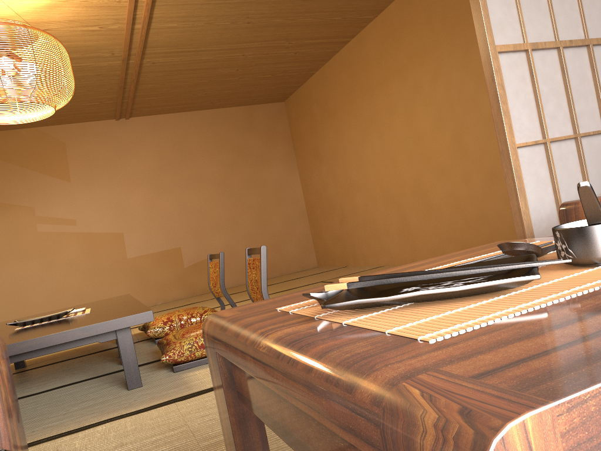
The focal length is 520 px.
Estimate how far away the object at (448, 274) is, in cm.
47.5
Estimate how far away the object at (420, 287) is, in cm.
48.0
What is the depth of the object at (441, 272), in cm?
49.7
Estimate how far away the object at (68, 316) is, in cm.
318.6
